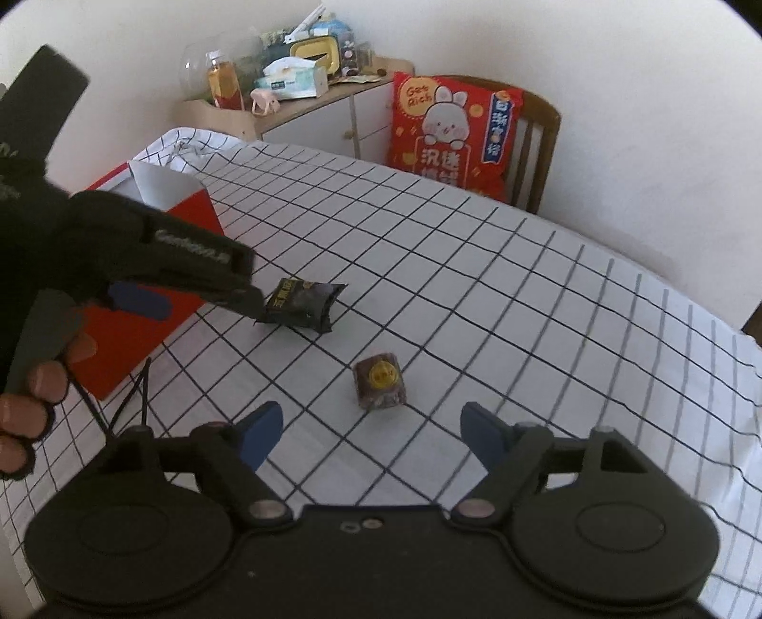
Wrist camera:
Operator: How much jaw opening does the small brown candy at 379,383 require? A rough figure will do.
Robot: 0.03 m
